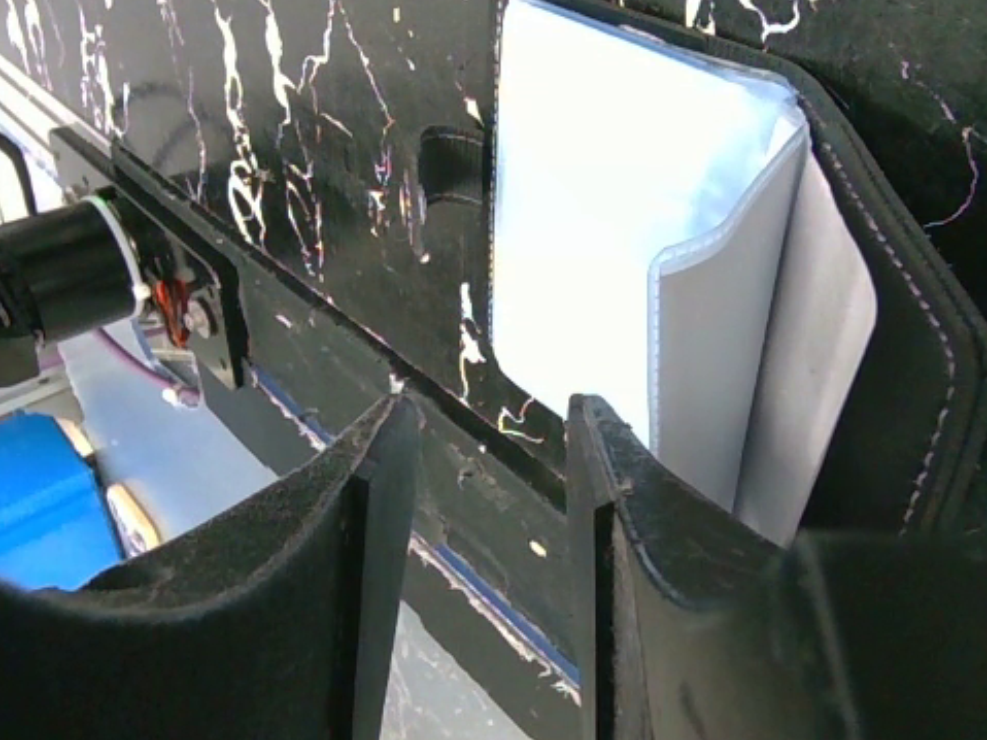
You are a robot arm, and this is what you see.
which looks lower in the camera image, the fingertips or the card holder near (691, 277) The fingertips
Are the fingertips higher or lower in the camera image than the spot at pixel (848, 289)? Lower
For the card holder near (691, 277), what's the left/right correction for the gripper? Right 1.4 in
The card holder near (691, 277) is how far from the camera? Around 6.3 in
